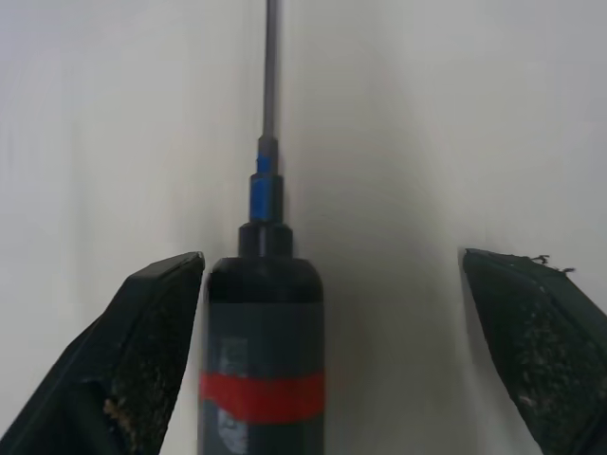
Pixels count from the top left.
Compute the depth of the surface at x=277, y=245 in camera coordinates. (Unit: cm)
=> 9.8 cm
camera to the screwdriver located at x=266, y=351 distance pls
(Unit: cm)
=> 8.1 cm
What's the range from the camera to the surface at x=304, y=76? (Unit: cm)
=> 11.5 cm
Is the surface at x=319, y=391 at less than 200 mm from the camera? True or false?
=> true
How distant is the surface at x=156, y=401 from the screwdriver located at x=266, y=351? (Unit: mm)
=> 23 mm
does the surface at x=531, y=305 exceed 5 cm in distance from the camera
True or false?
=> true
